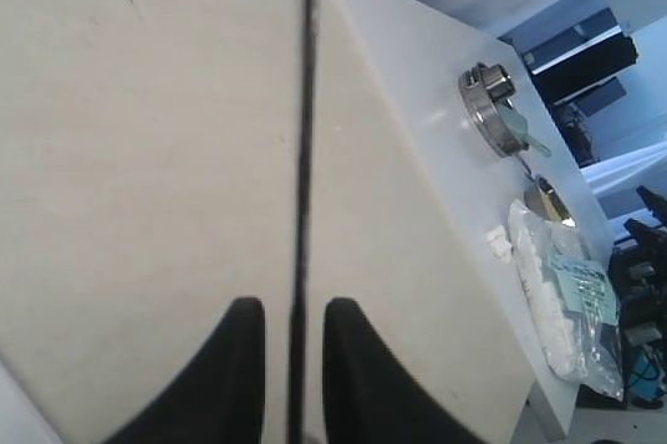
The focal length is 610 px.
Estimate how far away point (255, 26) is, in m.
0.669
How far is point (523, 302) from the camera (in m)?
0.904
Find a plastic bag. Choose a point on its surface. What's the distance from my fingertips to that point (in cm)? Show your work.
Where the fingertips would meet: at (299, 340), depth ≈ 12.0 cm
Plastic bag: at (570, 295), depth ≈ 91.8 cm
Ahead = object depth - fingertip depth = 91.8 - 12.0 = 79.8 cm
Right of the fingertips ≈ 41.3 cm
Down from the fingertips ≈ 14.4 cm
Straight-line distance = sqrt(ahead^2 + right^2 + down^2) = sqrt(79.8^2 + 41.3^2 + 14.4^2) = 91.0 cm
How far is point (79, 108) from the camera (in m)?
0.397
